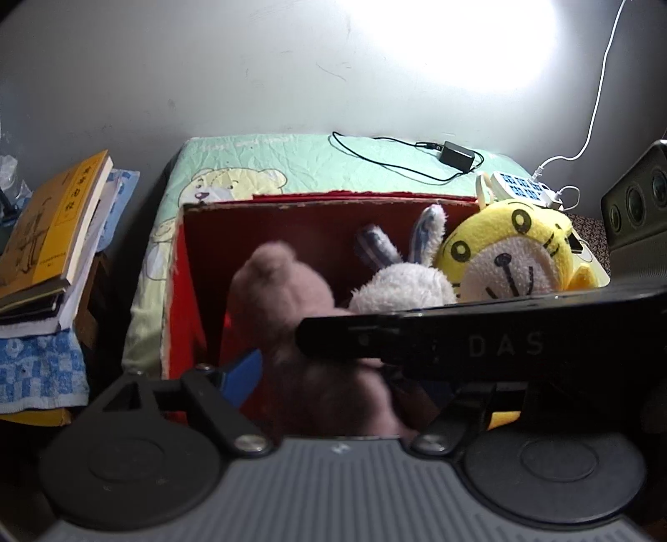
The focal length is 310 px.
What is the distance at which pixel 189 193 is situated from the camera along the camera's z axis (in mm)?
379

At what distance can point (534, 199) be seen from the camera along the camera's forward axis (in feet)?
1.637

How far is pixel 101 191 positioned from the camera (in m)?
0.329

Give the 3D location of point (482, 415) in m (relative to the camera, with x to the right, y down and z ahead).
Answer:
(0.037, 0.037, 0.071)

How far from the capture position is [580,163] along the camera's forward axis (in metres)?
0.749

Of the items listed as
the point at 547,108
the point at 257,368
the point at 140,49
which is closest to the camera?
the point at 257,368

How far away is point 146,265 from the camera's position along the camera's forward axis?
0.956 feet

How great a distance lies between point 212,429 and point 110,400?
0.124 ft

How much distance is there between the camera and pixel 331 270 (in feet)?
0.825

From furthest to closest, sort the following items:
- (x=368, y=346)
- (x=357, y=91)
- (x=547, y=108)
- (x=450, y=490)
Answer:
(x=547, y=108)
(x=357, y=91)
(x=368, y=346)
(x=450, y=490)

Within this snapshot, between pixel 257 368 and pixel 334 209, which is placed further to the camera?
pixel 334 209

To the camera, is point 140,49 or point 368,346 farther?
point 140,49

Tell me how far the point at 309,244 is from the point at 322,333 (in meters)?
0.119

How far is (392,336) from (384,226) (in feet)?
0.501

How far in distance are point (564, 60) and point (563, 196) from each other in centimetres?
50.2

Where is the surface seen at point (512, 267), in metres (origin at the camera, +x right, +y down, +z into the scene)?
(0.118, -0.007, 0.194)

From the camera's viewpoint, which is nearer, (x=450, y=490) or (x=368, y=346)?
(x=450, y=490)

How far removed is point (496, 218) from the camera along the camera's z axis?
0.693ft

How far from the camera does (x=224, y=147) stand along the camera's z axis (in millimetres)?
470

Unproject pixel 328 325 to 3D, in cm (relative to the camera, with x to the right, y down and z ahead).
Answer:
(-0.6, 1.8, 11.8)

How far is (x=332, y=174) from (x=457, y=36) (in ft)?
1.255

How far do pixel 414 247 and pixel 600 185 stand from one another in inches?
46.64

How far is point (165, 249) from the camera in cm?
31.1
